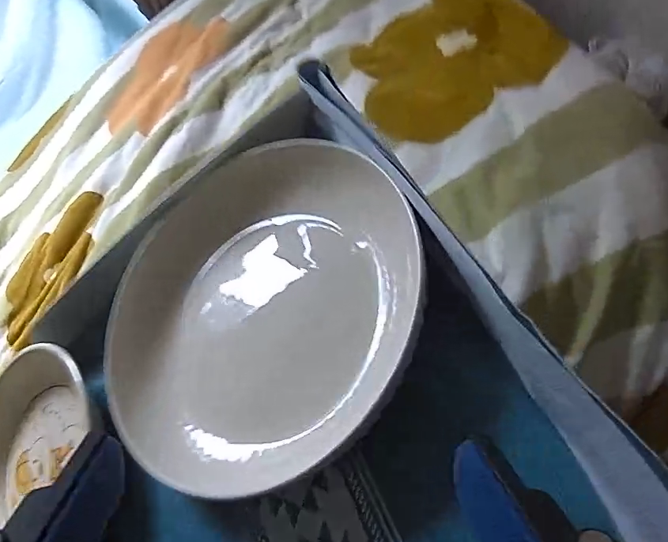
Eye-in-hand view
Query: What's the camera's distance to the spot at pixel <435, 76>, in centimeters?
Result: 49.6
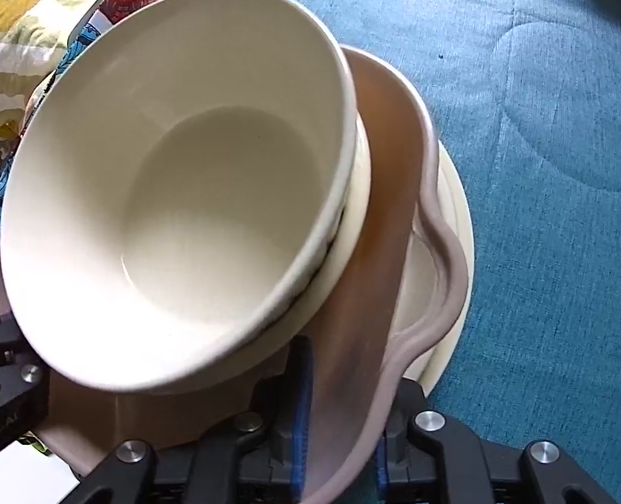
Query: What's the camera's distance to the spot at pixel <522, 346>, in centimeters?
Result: 14.6
